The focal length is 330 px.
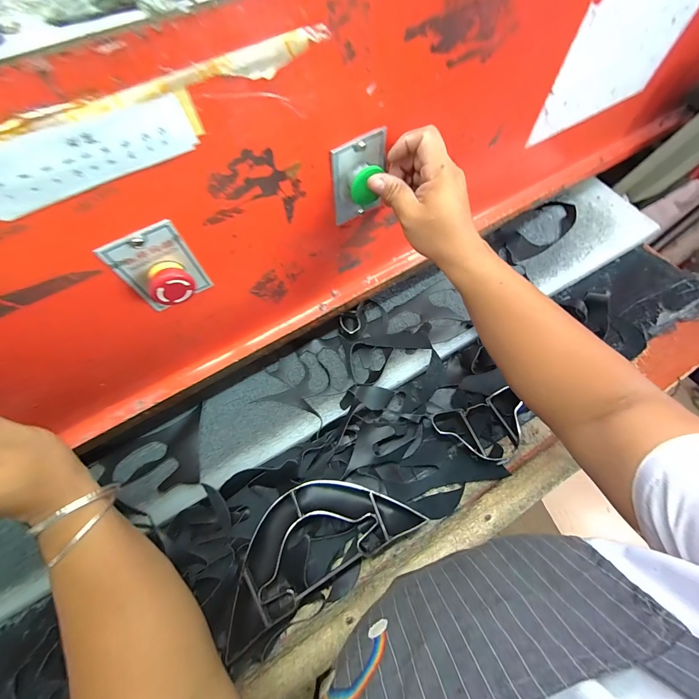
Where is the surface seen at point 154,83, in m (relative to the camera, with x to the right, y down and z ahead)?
(-0.117, -0.159, 0.198)

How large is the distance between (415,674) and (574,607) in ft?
0.343

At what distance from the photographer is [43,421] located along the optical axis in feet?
1.164

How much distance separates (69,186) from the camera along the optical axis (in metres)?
0.214

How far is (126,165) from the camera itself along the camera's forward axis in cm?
22.2

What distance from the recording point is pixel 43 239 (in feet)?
0.761

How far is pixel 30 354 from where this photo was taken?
31.1cm

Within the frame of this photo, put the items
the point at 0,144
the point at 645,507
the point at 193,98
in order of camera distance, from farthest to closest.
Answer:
the point at 645,507
the point at 193,98
the point at 0,144

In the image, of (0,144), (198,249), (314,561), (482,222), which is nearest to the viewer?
(0,144)

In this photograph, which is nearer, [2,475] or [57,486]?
[2,475]

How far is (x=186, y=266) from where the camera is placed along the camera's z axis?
0.312m

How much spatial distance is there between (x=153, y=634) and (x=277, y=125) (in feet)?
1.330

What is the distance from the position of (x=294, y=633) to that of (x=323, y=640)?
4.7 centimetres

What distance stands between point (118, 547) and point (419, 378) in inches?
16.36

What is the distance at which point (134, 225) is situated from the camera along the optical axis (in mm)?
258

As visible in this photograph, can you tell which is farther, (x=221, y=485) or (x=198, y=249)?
(x=221, y=485)

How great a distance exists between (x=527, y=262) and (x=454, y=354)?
0.717 feet

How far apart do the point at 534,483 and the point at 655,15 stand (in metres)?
0.583

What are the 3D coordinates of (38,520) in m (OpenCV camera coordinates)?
(-0.238, 0.131, 0.254)

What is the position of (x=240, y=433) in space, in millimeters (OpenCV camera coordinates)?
(-156, 120, 476)

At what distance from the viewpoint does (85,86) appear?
0.183m

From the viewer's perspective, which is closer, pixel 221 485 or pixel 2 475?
pixel 2 475

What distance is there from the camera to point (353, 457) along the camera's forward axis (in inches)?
18.42
